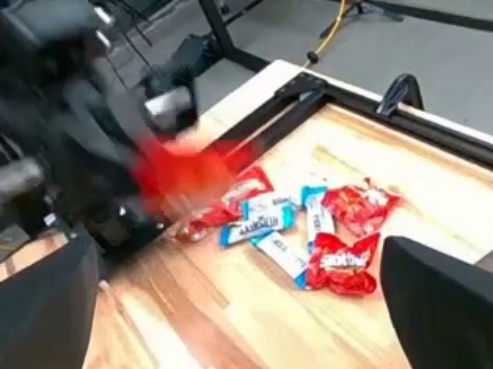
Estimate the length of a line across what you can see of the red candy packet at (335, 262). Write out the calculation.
Real size ≈ 6.2 cm
Endpoints: (310, 261), (368, 265)
Size in pixels = √((368 − 310)² + (265 − 261)²) = 58 px
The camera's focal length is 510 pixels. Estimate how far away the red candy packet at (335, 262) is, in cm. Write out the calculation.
Distance = focal length × real size / size in pixels = 510 × 6.2 / 58 = 54.5 cm
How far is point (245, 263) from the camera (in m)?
0.604
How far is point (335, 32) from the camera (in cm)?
256.6
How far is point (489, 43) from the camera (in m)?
2.023
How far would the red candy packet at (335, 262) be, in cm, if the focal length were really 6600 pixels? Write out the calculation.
Distance = focal length × real size / size in pixels = 6600 × 6.2 / 58 = 705.5 cm
